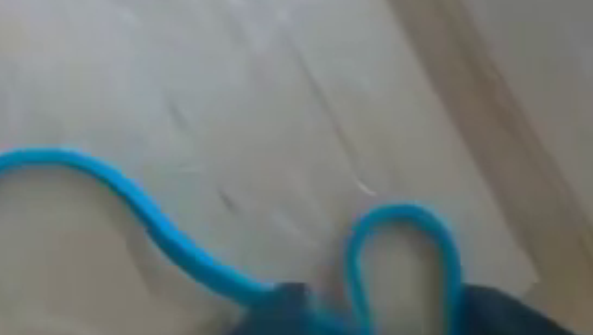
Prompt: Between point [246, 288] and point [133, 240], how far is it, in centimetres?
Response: 1.5 cm.

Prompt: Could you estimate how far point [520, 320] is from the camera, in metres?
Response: 0.084 m.

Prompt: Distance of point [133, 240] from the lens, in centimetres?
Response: 8.8 cm.

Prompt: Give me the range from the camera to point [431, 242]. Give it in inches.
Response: 3.5 in.

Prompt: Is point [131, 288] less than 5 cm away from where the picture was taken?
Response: No.

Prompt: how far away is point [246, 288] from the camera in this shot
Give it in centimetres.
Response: 9.0 cm.

